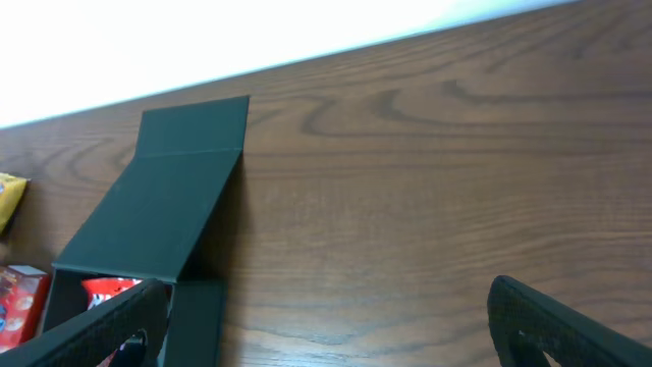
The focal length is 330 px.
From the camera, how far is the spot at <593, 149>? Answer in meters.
0.290 meters.
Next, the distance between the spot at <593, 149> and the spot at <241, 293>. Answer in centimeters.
38.3 centimeters.
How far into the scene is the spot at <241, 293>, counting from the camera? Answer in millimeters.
388 millimeters.
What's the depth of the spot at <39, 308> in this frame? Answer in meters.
0.501 meters.
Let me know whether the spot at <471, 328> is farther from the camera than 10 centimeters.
Yes.
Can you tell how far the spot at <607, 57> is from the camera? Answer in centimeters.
30.2 centimeters.
